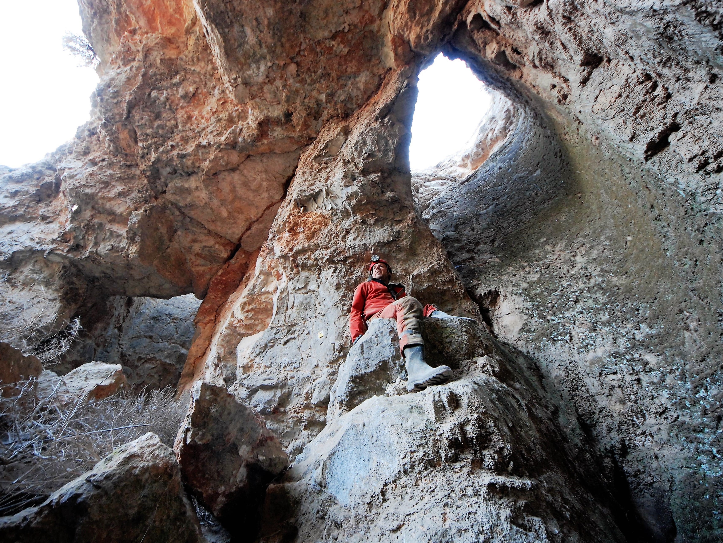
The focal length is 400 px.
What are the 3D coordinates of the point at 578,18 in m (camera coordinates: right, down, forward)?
(1.91, -2.22, 3.55)

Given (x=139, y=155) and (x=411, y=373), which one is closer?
(x=411, y=373)

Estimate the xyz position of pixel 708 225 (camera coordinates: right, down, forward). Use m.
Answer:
(2.87, -0.38, 3.38)

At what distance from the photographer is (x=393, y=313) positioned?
3497mm

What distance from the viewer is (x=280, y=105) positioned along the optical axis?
19.9ft

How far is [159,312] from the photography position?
9262 mm

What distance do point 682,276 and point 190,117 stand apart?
6758mm

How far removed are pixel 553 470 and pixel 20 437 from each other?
10.4 feet

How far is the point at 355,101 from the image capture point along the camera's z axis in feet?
20.0

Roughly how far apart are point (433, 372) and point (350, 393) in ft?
2.72

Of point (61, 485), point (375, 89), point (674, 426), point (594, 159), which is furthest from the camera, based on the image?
point (375, 89)

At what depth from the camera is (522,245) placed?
5.05 m

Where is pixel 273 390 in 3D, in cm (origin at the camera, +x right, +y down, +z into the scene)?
(-97, 131, 435)

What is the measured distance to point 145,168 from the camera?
6.72m

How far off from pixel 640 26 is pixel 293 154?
468 centimetres

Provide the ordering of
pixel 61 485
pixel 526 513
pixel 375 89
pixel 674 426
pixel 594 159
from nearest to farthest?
1. pixel 526 513
2. pixel 61 485
3. pixel 674 426
4. pixel 594 159
5. pixel 375 89

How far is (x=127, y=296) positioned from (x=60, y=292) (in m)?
1.63

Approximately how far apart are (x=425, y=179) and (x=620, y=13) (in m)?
6.44

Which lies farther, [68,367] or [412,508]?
[68,367]

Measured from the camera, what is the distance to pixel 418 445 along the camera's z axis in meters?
2.28

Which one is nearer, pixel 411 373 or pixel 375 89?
pixel 411 373

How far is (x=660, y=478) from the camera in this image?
2.83m

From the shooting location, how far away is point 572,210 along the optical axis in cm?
482
